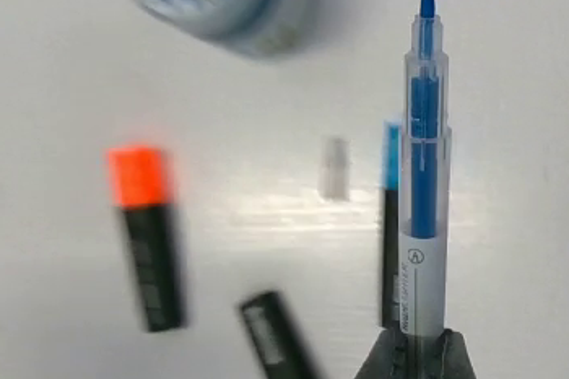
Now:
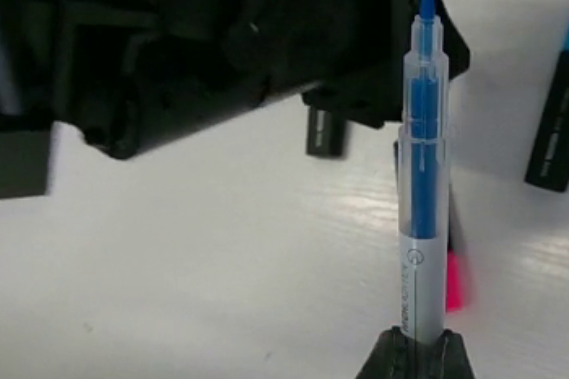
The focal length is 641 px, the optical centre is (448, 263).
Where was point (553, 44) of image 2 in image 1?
[375, 175]
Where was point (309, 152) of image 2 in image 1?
[149, 330]
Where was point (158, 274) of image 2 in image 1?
out of view
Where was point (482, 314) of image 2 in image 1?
out of view
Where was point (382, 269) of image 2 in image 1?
out of view
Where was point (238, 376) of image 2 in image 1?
out of view
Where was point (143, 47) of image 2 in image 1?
out of view
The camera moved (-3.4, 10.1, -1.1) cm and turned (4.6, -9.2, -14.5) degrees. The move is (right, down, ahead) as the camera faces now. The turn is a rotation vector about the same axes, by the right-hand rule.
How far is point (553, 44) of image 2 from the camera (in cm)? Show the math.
Same point in image 1: (375, 175)
Lens distortion: small
Corrected for the turn = (375, 175) rotated by (-4.6, 9.2, 14.5) degrees = (495, 224)
Disparity in y = 224 − 44 = 180 px
Pixels from centre = 224 − 263 = -39 px
Depth = (focal length × move down − pixels from centre × move ahead) / disparity = (641 × 10.1 − (-39) × (-1.1)) / 180 = (6474.1 − 42.9) / 180 = 6431.2 / 180 = 35.7 cm
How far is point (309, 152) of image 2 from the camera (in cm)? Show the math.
Same point in image 1: (149, 330)
Lens distortion: small
Corrected for the turn = (149, 330) rotated by (-4.6, 9.2, 14.5) degrees = (251, 316)
Disparity in y = 316 − 152 = 164 px
Pixels from centre = 316 − 263 = 53 px
Depth = (focal length × move down − pixels from centre × move ahead) / disparity = (641 × 10.1 − 53 × (-1.1)) / 164 = (6474.1 − (-58.3)) / 164 = 6532.4 / 164 = 39.8 cm
